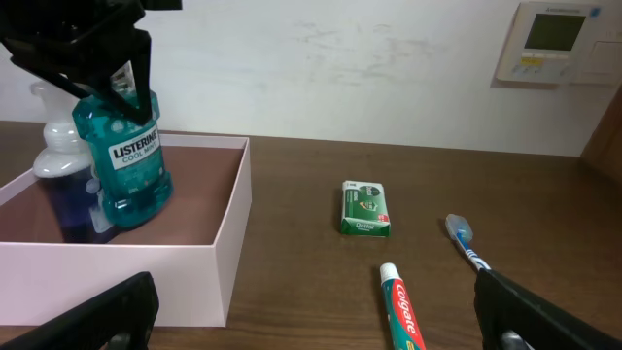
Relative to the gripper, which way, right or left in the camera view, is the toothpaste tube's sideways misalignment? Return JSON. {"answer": "right"}
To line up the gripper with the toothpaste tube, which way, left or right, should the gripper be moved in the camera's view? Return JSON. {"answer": "right"}
